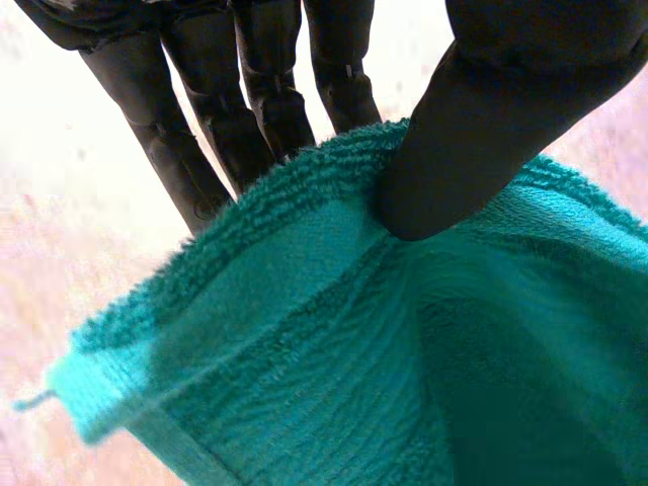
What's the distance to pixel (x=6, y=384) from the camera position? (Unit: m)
0.514m.
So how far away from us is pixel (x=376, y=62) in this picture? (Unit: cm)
75.7cm.
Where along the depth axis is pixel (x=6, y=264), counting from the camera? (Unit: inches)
21.8in.
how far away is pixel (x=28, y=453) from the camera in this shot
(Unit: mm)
498mm.
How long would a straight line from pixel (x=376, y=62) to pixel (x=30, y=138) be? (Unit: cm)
60.0cm.
